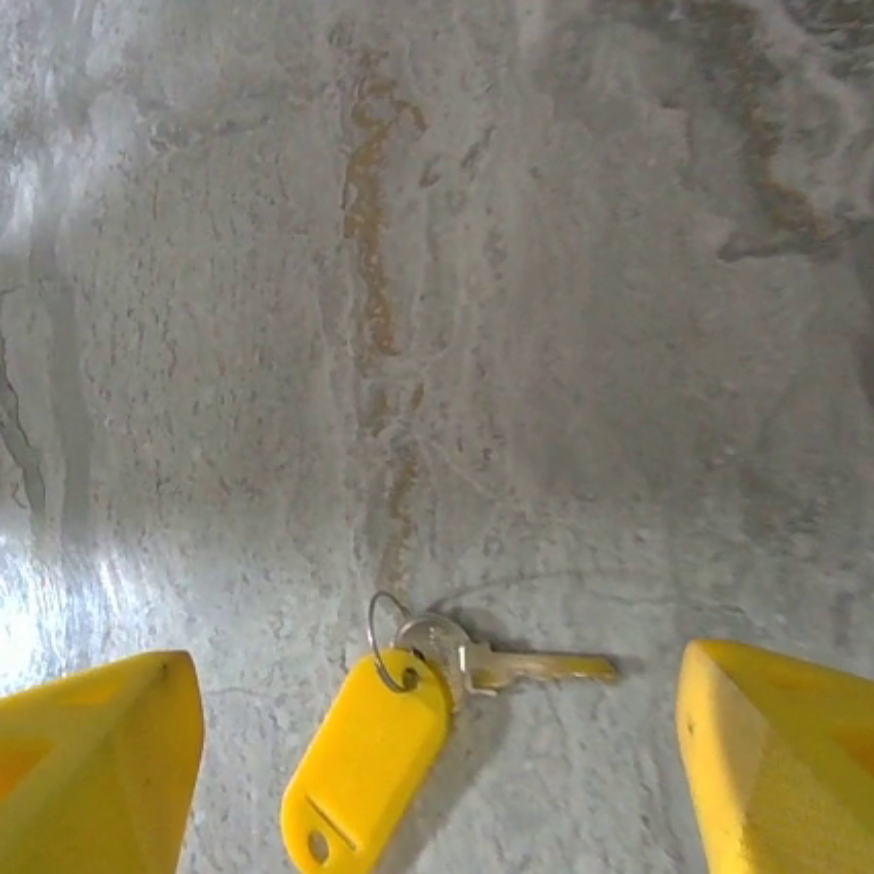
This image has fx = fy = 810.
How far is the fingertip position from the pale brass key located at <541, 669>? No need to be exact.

50 millimetres

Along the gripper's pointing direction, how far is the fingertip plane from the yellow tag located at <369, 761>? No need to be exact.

33 millimetres

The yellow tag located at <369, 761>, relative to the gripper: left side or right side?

left

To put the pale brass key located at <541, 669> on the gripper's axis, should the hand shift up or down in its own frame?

down

